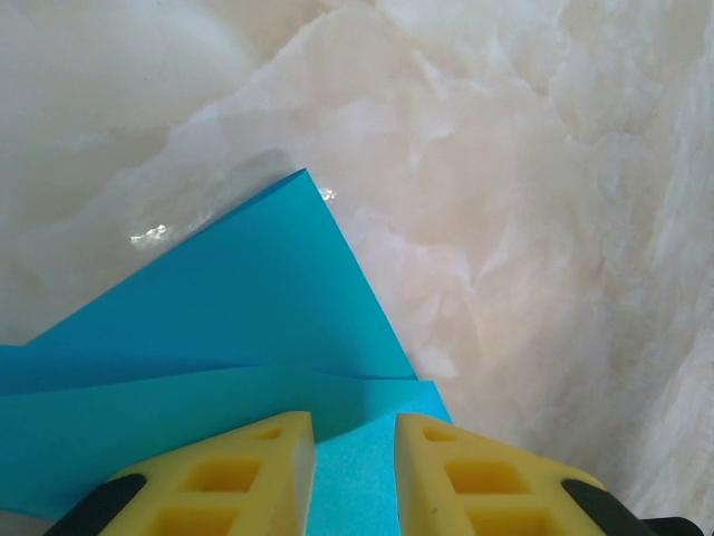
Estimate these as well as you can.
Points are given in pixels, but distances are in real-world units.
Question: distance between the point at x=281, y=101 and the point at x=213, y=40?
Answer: About 1.5 centimetres

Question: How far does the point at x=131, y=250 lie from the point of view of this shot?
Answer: About 7.0 centimetres

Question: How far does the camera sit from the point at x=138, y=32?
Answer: About 6.6 centimetres

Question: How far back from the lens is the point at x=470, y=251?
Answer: About 11.7 centimetres

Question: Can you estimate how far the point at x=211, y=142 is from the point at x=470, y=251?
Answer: About 7.2 centimetres

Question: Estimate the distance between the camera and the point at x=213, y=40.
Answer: About 7.3 centimetres

